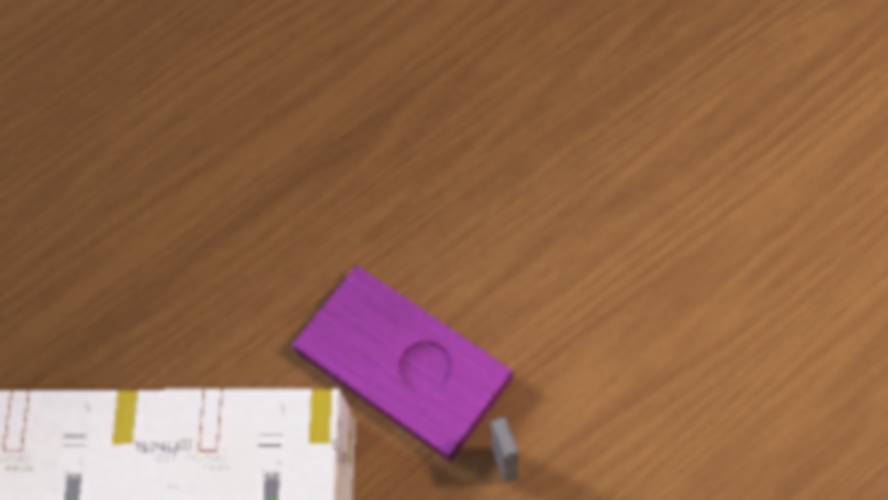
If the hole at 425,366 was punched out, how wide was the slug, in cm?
2.4

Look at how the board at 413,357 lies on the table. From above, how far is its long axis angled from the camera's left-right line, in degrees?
37

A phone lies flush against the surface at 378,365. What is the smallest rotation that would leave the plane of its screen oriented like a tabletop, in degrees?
0

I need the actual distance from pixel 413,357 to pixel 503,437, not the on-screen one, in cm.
7.4

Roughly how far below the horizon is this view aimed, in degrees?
66

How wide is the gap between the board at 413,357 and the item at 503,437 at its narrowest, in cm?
1.2

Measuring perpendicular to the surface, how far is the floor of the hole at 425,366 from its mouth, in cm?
0.3

